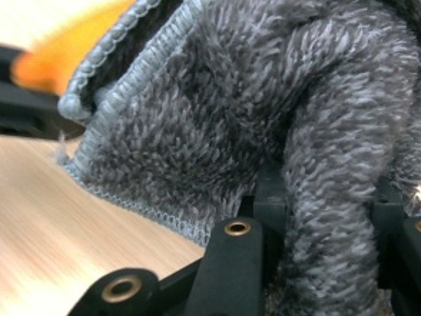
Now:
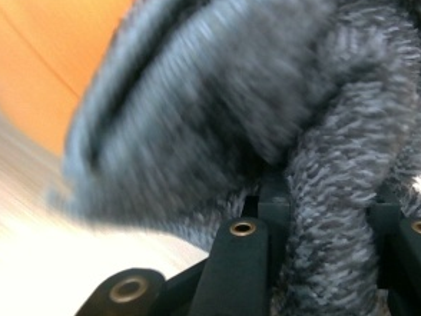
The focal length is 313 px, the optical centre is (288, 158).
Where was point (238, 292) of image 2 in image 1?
on the gripper
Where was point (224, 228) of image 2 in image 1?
on the gripper
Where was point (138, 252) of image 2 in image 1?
hidden
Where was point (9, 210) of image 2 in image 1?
[81, 257]
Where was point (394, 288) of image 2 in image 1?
on the gripper
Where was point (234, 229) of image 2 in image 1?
on the gripper
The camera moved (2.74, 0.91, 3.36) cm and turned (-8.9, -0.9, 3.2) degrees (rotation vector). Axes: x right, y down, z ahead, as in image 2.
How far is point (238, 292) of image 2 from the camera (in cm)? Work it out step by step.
In image 1: it moves with the camera, so can't triangulate
Depth by eye ≈ 5.3 cm
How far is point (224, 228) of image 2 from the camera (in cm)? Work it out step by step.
In image 1: it moves with the camera, so can't triangulate
Depth by eye ≈ 7.2 cm
